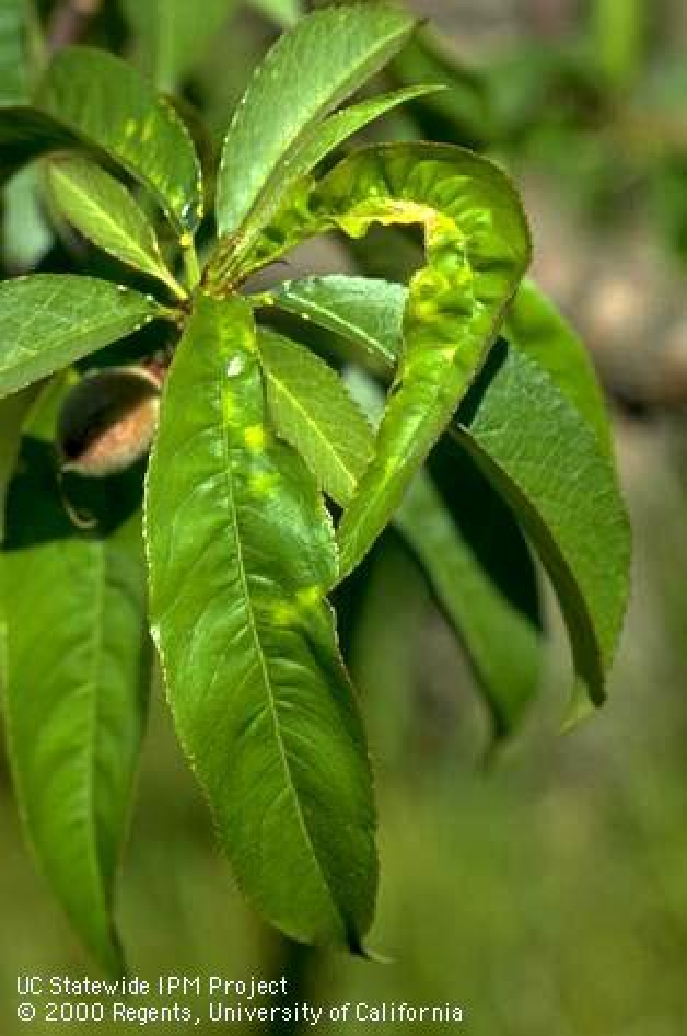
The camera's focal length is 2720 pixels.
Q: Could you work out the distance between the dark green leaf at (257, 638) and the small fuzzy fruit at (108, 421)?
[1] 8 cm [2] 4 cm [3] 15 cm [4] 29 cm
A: 1
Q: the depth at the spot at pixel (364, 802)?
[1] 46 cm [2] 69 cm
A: 1
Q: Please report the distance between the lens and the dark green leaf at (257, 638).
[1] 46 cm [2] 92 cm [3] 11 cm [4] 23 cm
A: 1
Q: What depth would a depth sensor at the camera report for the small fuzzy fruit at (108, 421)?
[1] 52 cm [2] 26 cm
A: 1
